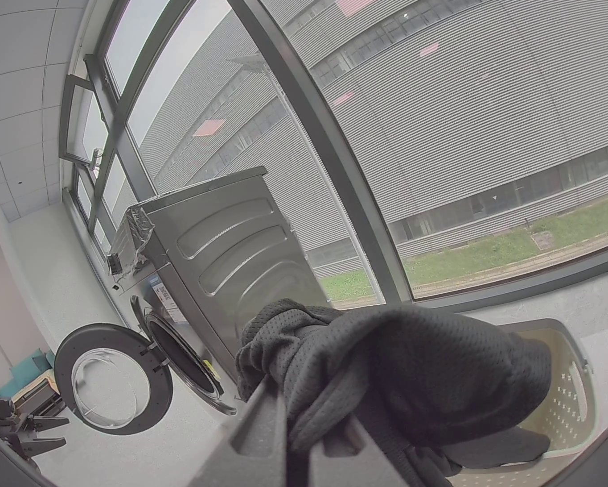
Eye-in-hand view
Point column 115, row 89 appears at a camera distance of one thousand three hundred seventy-four millimetres.
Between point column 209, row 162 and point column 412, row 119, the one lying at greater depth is point column 209, row 162.
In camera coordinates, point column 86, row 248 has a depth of two thousand nine hundred forty-five millimetres.
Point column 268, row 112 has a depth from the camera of nine hundred forty millimetres.
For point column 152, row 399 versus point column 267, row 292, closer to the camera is point column 267, row 292.
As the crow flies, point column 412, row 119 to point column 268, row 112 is six hundred millimetres.
